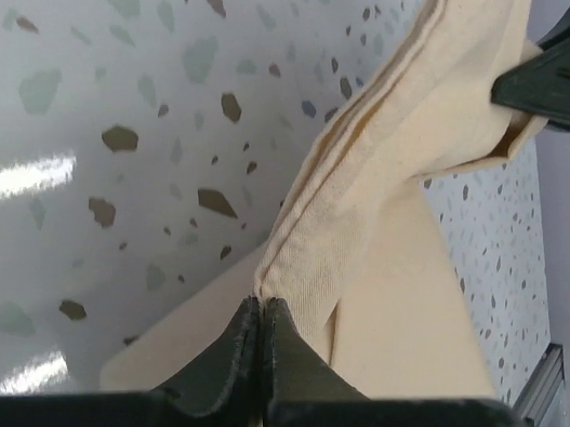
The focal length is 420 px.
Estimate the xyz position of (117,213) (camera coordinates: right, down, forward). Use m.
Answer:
(-0.086, 0.000, 0.218)

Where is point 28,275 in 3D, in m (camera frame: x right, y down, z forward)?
(-0.117, 0.028, 0.191)

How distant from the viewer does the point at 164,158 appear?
0.777 feet

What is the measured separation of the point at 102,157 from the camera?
0.214 meters

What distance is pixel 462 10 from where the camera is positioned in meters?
0.176

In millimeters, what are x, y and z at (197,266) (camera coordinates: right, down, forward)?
(-52, 32, 250)

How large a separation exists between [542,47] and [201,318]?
0.799 ft

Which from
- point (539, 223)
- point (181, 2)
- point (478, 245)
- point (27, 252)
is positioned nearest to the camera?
point (27, 252)

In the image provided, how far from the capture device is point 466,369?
362mm

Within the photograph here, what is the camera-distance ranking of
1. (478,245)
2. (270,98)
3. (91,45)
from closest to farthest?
1. (91,45)
2. (270,98)
3. (478,245)

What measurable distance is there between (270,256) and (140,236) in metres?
0.103

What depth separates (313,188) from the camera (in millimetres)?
160

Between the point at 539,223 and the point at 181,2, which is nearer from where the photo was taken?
the point at 181,2

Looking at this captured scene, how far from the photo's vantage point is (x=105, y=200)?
0.214m

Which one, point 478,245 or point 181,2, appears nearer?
point 181,2

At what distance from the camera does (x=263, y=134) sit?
0.285m

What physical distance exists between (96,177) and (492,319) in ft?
1.778

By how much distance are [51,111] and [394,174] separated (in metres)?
0.160

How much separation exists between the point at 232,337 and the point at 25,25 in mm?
178

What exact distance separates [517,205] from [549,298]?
257 mm

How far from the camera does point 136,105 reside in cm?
22.6

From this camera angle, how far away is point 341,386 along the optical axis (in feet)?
0.245

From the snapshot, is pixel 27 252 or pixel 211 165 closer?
pixel 27 252
